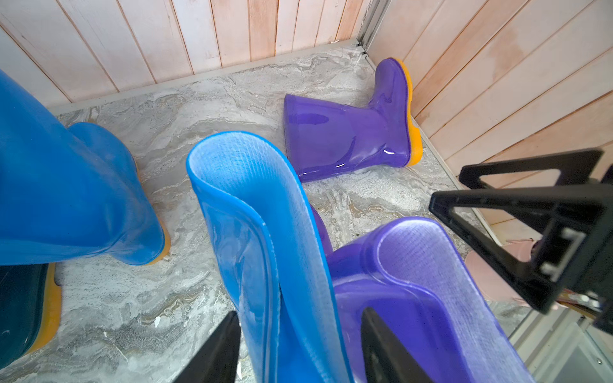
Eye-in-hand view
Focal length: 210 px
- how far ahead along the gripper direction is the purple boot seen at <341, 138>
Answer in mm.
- about 351 millimetres
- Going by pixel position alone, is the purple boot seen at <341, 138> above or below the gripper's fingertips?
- above
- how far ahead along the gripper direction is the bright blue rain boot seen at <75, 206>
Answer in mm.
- about 70 millimetres
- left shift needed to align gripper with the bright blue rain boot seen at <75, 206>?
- yes
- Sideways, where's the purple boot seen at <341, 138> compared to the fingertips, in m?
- 0.078 metres to the right
